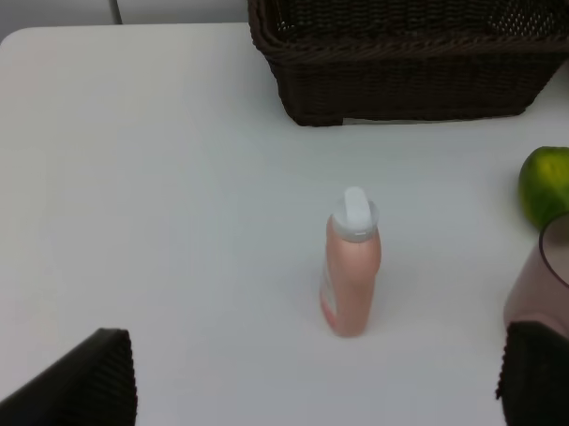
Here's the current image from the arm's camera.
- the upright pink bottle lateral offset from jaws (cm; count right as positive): +2.9
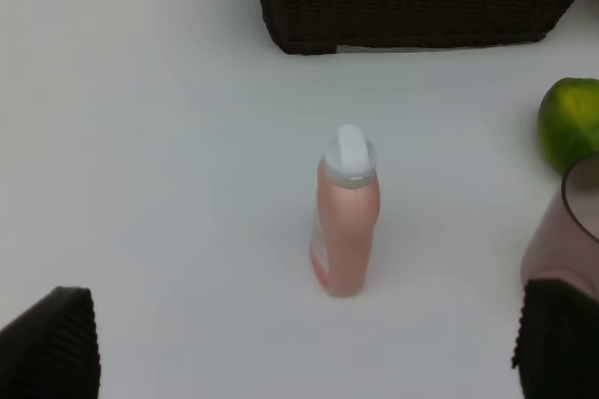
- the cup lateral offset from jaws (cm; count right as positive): +14.3
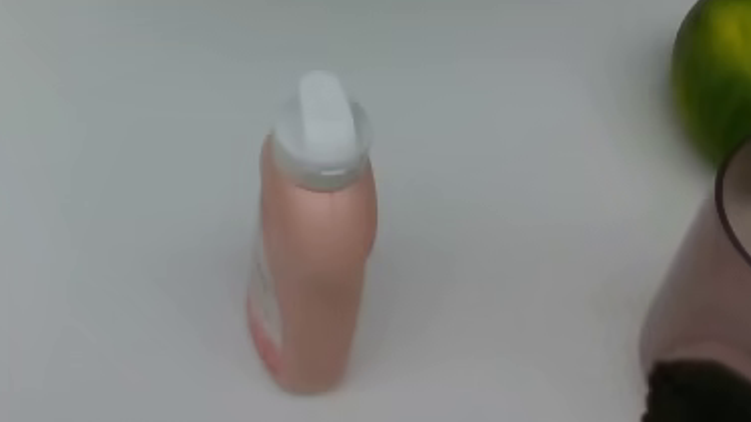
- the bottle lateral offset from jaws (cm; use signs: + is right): +2.9
